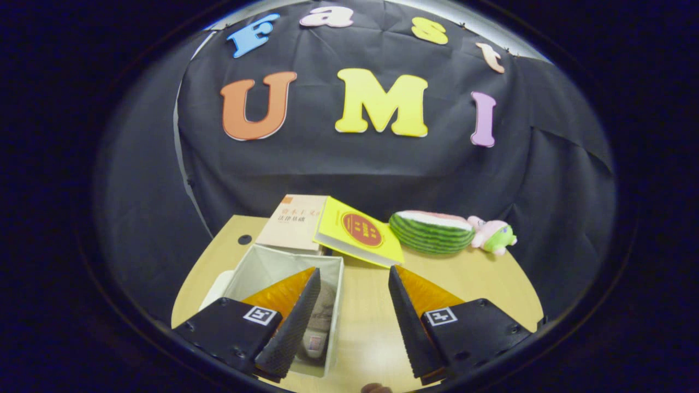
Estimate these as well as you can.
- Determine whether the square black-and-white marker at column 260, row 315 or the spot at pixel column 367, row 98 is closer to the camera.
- the square black-and-white marker at column 260, row 315
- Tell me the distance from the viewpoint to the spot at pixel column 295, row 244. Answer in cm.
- 37.4 cm
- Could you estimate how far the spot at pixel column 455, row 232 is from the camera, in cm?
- 43.9 cm
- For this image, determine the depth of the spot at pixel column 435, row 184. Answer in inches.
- 28.3 in
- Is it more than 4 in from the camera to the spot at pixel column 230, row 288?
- yes
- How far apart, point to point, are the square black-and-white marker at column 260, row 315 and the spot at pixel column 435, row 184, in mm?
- 786 mm
